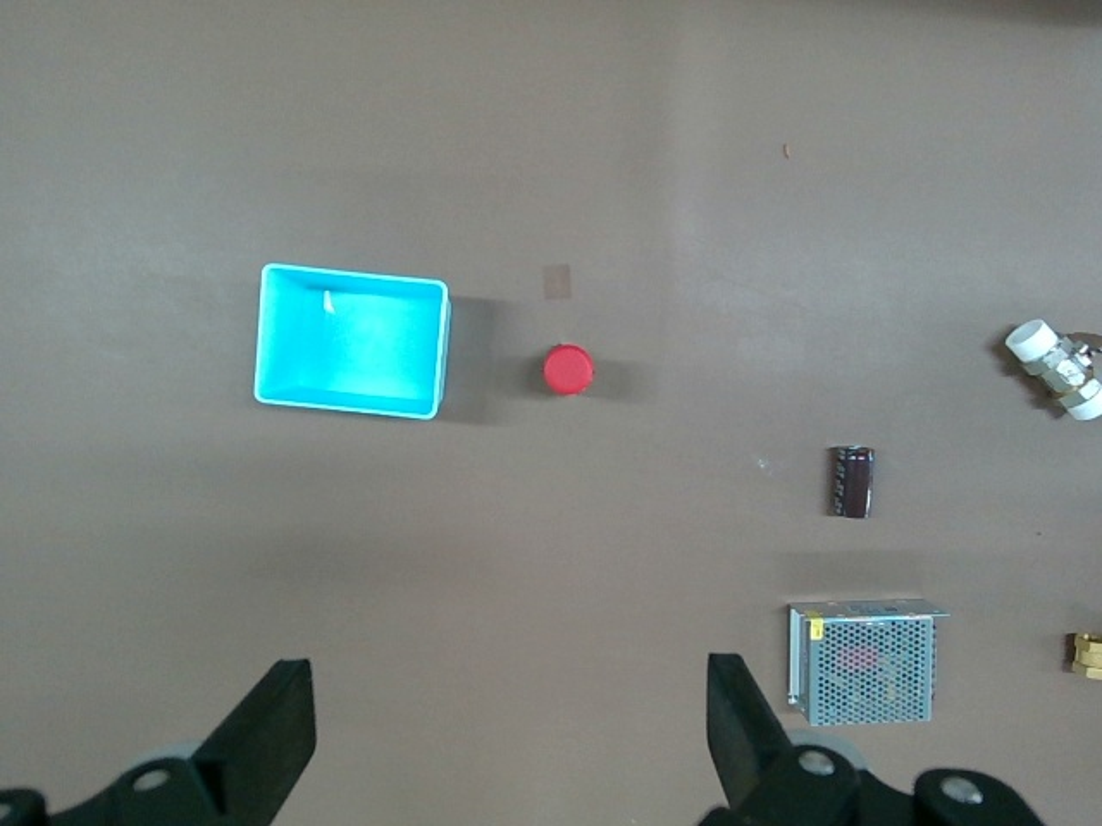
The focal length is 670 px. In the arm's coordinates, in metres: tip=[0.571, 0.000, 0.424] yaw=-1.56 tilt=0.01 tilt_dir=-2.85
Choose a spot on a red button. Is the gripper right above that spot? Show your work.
Red button: pixel (569, 365)
Spot straight below the gripper: (544, 443)
Gap right in the image: about 0.022 m
Gap up in the image: about 0.070 m
Image right, in the arm's axes = (cos(yaw), sin(yaw)) = (cos(-1.56), sin(-1.56)) = (0.011, -1.000)
Image up, in the arm's axes = (-sin(yaw), cos(yaw)) = (1.000, 0.011)
Move = gap right * image right + gap up * image up = 0.022 * (0.011, -1.000) + 0.070 * (1.000, 0.011) = (0.070, -0.021) m
Goal = tip + move = (0.571, 0.000) + (0.070, -0.021) = (0.641, -0.021) m
Length of the move = sqrt(0.070^2 + (-0.021)^2) = 0.073 m
Lined up (within 0.02 m)? 0.073 >= 0.02, so no
